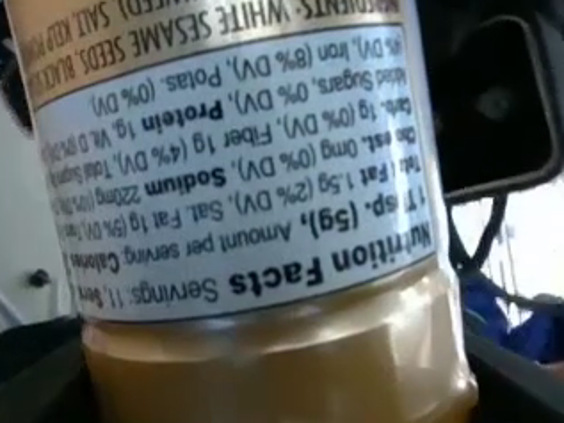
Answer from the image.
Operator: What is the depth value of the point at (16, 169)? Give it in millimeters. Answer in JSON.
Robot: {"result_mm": 1908}
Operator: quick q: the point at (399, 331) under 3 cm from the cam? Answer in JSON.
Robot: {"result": false}
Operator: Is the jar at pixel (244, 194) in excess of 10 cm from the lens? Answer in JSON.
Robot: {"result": false}
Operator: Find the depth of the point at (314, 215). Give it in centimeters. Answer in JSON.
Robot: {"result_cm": 7.2}
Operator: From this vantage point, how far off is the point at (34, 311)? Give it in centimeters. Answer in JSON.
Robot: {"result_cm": 190.1}
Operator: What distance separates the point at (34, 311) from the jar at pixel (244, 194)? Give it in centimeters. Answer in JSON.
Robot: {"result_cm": 205.1}
